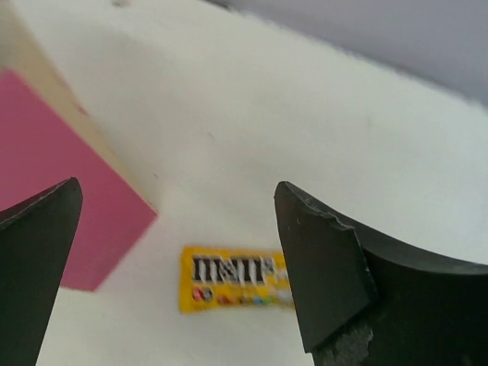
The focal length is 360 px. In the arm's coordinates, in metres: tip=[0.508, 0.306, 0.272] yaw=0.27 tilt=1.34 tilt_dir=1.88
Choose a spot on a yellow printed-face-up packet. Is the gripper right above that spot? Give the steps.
Yellow printed-face-up packet: at (220, 277)
Spot straight below the gripper: (232, 267)
Offset right in the picture: about -0.013 m
Offset up in the picture: about -0.009 m
Picture right, in the arm's axes = (cos(yaw), sin(yaw)) = (cos(0.27), sin(0.27)) = (0.964, 0.267)
Picture up, in the arm's axes = (-sin(yaw), cos(yaw)) = (-0.267, 0.964)
Move = offset right * picture right + offset up * picture up = -0.013 * (0.964, 0.267) + (-0.009) * (-0.267, 0.964) = (-0.010, -0.012) m
Target = tip + move = (0.508, 0.306) + (-0.010, -0.012) = (0.498, 0.294) m
Length of the move = sqrt((-0.010)^2 + (-0.012)^2) = 0.016 m
Lined up (within 0.02 m)? 0.016 < 0.02, so yes
